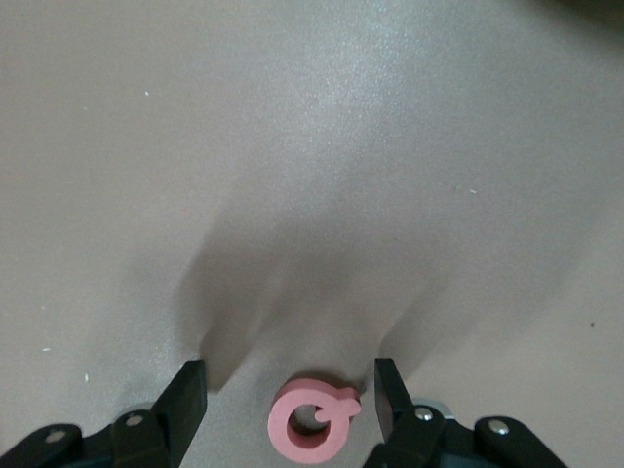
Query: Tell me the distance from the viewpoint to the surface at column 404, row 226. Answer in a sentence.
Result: I'd estimate 15.0 cm.
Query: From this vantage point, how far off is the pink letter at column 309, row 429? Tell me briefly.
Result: Approximately 15.9 cm.
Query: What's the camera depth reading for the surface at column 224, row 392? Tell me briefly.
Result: 15.8 cm from the camera.
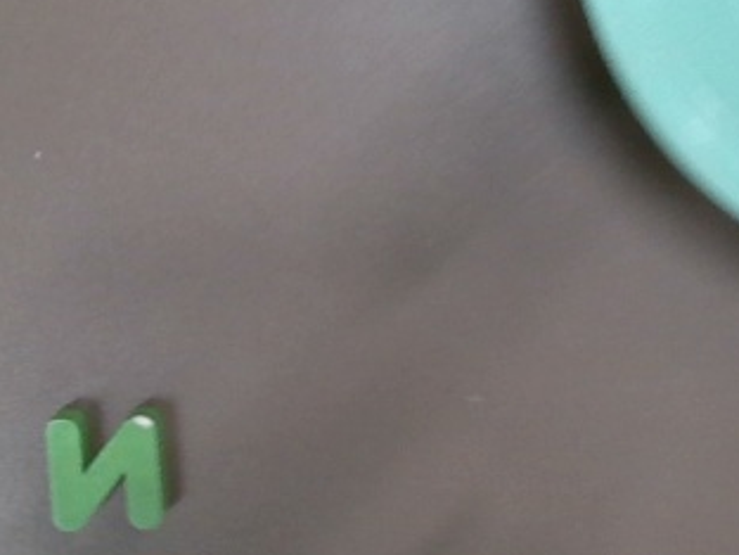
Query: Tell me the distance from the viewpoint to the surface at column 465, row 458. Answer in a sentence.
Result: I'd estimate 25.4 cm.
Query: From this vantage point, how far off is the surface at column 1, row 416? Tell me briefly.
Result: Approximately 25.4 cm.
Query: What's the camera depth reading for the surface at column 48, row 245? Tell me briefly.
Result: 24.6 cm from the camera.
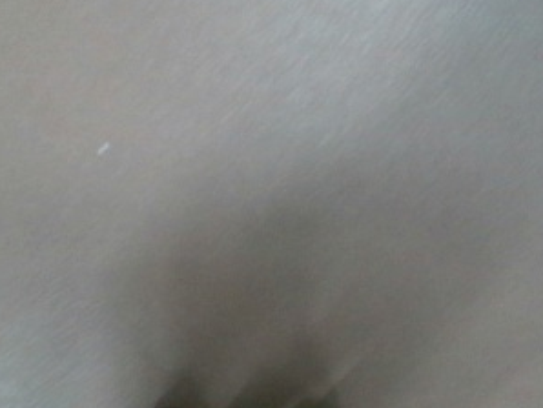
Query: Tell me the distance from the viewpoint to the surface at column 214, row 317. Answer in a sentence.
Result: I'd estimate 15.7 cm.
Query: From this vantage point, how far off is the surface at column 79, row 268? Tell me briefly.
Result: Approximately 15.7 cm.
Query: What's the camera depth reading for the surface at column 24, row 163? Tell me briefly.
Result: 15.5 cm from the camera.
